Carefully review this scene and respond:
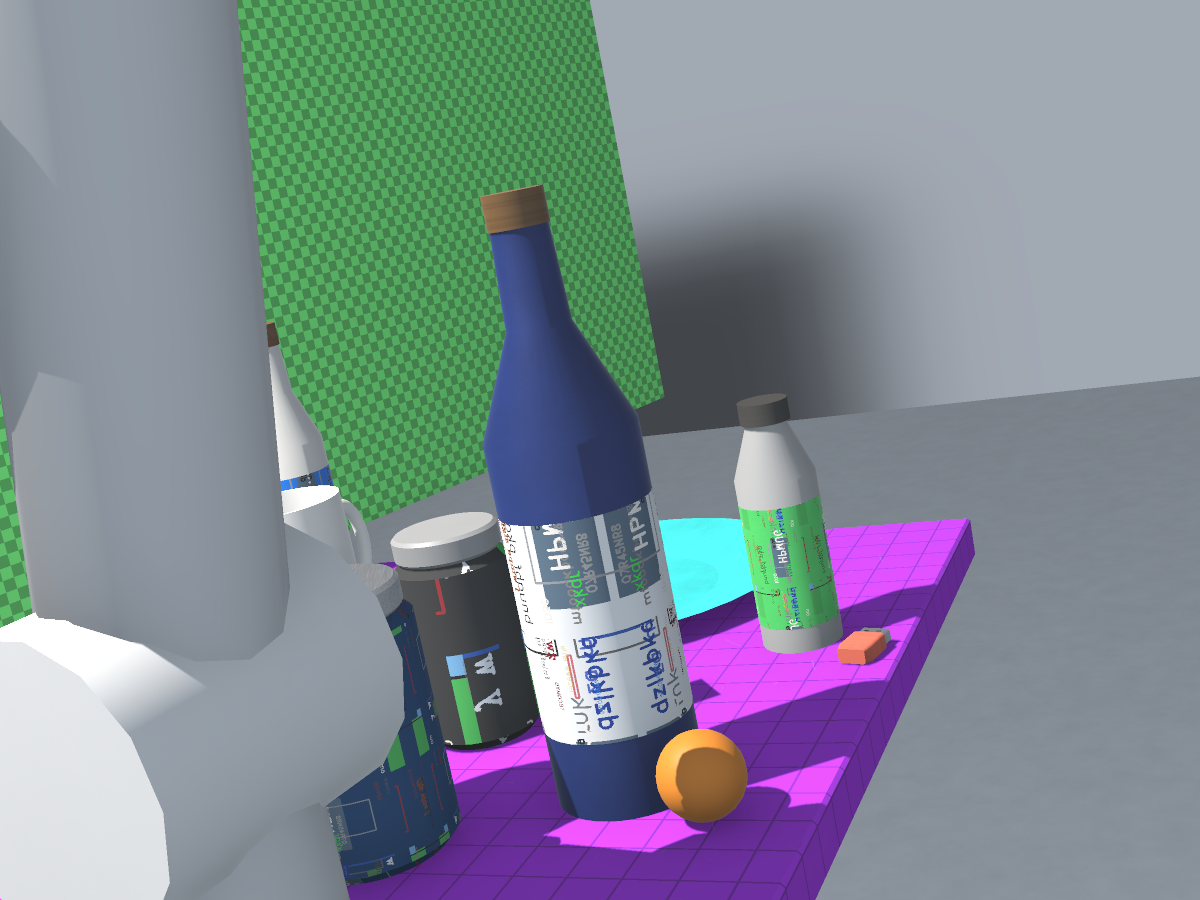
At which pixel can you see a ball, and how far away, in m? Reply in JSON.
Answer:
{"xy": [701, 775], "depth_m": 0.668}

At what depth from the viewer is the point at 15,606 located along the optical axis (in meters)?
4.312

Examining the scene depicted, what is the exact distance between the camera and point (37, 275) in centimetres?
43.1

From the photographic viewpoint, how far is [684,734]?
2.251 ft

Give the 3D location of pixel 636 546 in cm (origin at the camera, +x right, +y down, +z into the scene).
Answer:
(1.7, 4.5, 68.9)

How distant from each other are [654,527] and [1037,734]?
2.109 m

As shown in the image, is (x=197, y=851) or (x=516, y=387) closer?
(x=197, y=851)

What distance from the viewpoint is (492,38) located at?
5.865 metres

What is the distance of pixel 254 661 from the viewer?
485 millimetres

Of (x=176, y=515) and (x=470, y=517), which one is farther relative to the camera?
(x=470, y=517)

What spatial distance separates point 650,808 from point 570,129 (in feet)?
18.749

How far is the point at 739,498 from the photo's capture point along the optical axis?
87.6 cm

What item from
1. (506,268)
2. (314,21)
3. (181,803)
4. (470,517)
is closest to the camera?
(181,803)

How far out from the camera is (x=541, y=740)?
0.824 meters

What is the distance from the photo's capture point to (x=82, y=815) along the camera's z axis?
18.15 inches

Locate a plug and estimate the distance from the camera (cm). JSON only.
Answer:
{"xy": [863, 645], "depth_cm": 84.0}

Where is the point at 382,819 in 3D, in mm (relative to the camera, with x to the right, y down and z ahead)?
(-101, 172, 686)

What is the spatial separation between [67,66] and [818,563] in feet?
1.852

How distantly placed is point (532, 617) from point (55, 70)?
1.192ft
